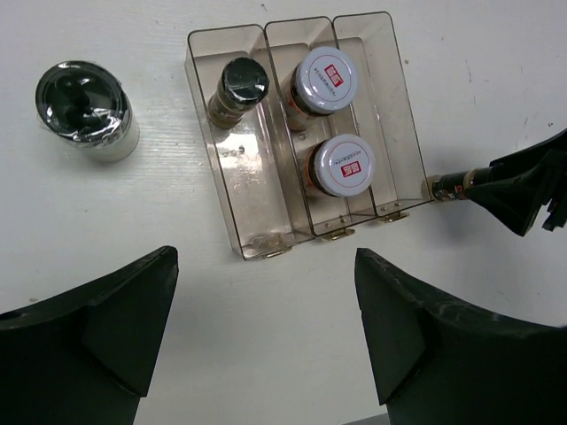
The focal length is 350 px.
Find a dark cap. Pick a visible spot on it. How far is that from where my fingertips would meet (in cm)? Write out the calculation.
Where the fingertips would meet: pixel (264, 255), depth ≈ 14.9 cm
Dark cap: pixel (85, 112), depth ≈ 25.8 cm
Ahead = object depth - fingertip depth = 25.8 - 14.9 = 10.9 cm
Right of the fingertips ≈ -13.8 cm
Down from the fingertips ≈ -9.4 cm
Distance = sqrt(ahead^2 + right^2 + down^2) = sqrt(10.9^2 + (-13.8)^2 + (-9.4)^2) = 19.9 cm
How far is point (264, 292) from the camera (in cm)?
41.8
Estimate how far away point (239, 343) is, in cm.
41.0
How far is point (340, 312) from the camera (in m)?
0.449
